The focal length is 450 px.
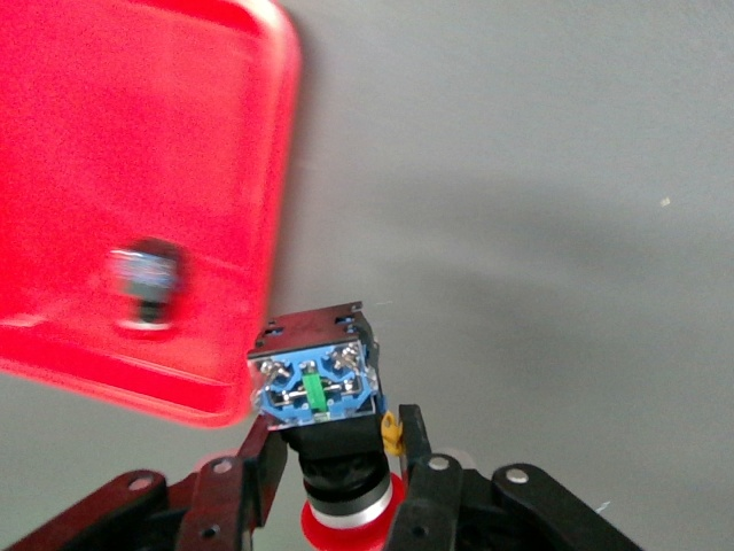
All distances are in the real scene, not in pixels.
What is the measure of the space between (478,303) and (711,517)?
11.48 inches

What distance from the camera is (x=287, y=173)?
0.309 meters

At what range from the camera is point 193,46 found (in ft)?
0.922

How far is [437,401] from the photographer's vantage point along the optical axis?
0.371 metres

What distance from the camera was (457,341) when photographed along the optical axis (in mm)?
346

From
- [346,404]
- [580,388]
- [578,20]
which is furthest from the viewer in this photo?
[580,388]

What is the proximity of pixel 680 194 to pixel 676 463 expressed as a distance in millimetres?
230

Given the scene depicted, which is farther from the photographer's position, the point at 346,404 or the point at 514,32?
the point at 514,32

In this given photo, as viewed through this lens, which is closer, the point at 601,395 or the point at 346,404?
the point at 346,404

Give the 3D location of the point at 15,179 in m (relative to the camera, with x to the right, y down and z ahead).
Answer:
(-0.270, -0.077, 0.335)

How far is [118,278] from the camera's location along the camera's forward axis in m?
0.356

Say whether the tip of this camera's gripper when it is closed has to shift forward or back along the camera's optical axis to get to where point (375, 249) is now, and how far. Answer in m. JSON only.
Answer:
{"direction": "forward", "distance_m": 0.159}

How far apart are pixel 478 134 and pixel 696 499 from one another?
1.195ft

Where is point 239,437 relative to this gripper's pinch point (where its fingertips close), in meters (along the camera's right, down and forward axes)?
(-0.114, 0.087, 0.255)

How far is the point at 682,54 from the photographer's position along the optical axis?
0.827 feet

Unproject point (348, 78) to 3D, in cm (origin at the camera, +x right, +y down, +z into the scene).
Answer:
(-1.4, -12.7, 27.9)

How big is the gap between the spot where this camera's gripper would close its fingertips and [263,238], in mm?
185

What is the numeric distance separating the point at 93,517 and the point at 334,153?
0.247m

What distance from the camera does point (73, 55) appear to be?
0.293 metres

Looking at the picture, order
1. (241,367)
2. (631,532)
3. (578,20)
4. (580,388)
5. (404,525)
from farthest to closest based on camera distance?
(631,532) > (241,367) > (580,388) > (578,20) > (404,525)

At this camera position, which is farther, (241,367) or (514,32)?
(241,367)

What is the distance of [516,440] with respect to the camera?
37.7 centimetres

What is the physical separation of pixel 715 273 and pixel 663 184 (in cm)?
7.6

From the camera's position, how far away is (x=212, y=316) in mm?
362

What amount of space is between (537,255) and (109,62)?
0.317 m

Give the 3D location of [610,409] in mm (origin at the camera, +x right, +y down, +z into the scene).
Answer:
(192, 103, 353)

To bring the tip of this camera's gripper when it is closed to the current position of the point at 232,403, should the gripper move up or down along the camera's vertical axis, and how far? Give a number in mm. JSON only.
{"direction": "down", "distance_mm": 42}
